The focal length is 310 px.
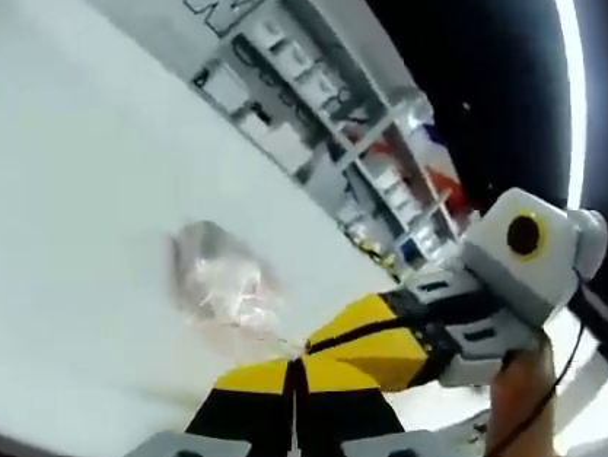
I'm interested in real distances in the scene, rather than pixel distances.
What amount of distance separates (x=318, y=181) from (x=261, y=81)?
1.417 meters

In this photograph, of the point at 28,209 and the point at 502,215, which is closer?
the point at 28,209

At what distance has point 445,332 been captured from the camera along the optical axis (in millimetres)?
132

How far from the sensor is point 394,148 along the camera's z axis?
137.90 inches

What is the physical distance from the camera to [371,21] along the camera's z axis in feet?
8.931

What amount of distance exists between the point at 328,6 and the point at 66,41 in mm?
3009

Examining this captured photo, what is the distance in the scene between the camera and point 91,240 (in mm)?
111

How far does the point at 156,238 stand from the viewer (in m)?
0.159

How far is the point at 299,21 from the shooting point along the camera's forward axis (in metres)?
2.401

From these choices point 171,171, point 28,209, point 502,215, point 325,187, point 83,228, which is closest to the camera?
point 28,209

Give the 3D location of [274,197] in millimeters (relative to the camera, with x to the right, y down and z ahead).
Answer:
(-55, -58, 587)

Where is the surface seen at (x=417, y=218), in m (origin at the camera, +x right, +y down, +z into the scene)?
(1.375, -0.118, 3.585)

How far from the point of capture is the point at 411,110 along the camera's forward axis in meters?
2.922

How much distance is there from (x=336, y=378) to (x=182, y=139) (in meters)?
0.362

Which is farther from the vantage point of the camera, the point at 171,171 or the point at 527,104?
the point at 527,104

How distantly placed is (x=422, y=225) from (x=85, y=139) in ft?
12.634

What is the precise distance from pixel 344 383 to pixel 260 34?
98.36 inches

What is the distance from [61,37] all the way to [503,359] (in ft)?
1.692

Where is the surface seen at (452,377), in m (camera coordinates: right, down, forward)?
(0.072, 0.072, 0.126)

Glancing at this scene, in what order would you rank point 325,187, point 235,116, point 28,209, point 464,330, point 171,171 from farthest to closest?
point 235,116
point 325,187
point 171,171
point 464,330
point 28,209

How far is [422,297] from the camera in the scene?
159 mm

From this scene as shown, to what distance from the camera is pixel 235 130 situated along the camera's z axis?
1.051m

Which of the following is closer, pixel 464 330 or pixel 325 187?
pixel 464 330
